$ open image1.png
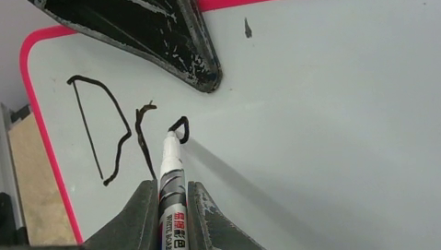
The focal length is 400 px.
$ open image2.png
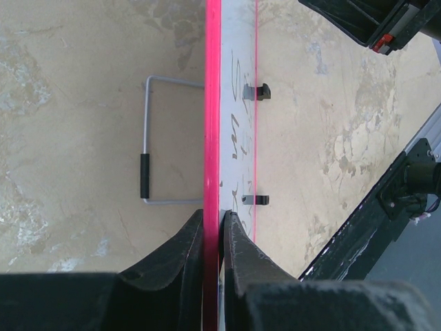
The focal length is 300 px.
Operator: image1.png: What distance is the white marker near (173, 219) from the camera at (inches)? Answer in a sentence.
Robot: Its depth is about 4.6 inches.
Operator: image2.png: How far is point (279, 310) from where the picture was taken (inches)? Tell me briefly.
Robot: Somewhere near 1.2 inches.
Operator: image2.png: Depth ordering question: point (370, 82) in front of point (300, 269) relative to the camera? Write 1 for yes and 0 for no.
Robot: 0
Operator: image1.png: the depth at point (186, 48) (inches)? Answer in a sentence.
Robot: That's 6.4 inches.
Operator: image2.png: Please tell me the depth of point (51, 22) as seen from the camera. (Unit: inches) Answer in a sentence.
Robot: I'd estimate 12.4 inches.
